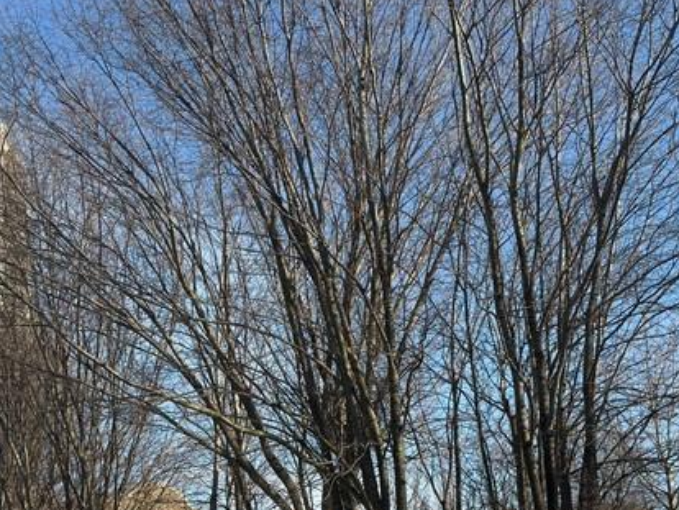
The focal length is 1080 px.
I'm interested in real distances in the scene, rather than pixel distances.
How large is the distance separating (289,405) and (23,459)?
4984 millimetres

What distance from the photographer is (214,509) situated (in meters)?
18.8

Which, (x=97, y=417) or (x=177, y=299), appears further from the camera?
(x=97, y=417)

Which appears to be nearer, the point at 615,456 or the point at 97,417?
the point at 615,456

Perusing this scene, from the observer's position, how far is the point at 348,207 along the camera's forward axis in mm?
10780

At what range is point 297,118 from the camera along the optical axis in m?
10.7

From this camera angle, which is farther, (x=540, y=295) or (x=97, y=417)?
(x=97, y=417)

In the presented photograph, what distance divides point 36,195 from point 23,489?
480 centimetres

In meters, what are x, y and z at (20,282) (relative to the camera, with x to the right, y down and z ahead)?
(-3.21, 0.29, 10.97)

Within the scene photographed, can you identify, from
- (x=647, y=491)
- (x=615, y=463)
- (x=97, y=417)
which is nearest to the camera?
(x=615, y=463)

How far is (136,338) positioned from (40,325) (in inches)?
44.5

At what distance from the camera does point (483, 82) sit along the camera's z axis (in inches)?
426

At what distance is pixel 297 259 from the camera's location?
1100 centimetres

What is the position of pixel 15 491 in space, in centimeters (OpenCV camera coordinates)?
(-430, 312, 1410)

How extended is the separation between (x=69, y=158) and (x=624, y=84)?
5508mm

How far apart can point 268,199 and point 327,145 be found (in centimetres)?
81

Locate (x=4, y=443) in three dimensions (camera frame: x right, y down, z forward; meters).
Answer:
(-4.39, 2.46, 13.98)

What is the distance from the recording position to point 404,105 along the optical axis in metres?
11.0

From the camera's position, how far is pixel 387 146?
1089 cm

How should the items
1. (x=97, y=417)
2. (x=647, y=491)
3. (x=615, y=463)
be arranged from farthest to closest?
(x=97, y=417) > (x=647, y=491) > (x=615, y=463)

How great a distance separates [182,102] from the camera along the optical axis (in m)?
10.6

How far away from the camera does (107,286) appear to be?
10.7m

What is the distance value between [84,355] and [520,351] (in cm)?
421
